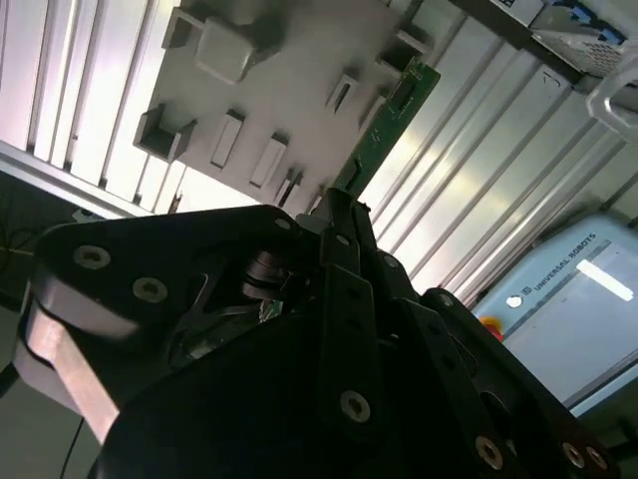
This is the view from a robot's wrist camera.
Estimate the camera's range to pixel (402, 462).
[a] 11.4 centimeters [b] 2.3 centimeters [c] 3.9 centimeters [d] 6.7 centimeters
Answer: [d] 6.7 centimeters
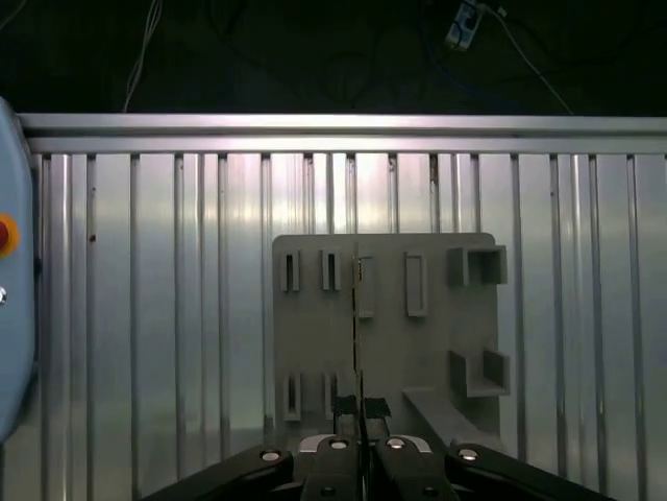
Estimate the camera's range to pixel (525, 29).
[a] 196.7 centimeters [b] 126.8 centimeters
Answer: [b] 126.8 centimeters
